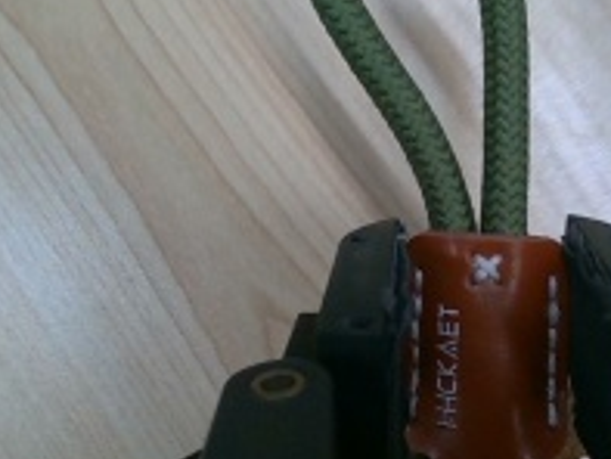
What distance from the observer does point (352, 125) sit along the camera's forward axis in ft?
0.46

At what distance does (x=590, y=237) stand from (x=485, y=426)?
0.03 metres

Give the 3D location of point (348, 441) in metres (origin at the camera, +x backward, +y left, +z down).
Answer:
(-0.078, -0.005, 0.024)

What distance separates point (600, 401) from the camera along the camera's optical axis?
0.08 metres

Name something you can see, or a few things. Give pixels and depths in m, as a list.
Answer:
- keychain (485, 342): 0.088 m

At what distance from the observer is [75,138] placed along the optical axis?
0.15m

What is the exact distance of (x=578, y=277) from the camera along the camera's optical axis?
8.5 centimetres

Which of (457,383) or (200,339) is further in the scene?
(200,339)

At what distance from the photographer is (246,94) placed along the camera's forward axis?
0.14m

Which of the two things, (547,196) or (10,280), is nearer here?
(547,196)

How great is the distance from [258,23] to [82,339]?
75mm

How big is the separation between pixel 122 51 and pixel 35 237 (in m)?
0.04

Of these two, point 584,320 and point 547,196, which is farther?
point 547,196

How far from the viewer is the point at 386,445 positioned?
0.252 ft

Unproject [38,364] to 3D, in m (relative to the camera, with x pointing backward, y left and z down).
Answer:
(-0.151, 0.054, 0.028)

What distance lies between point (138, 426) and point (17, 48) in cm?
8.4

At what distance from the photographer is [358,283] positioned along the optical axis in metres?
0.09

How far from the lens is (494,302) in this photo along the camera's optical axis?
0.09 m
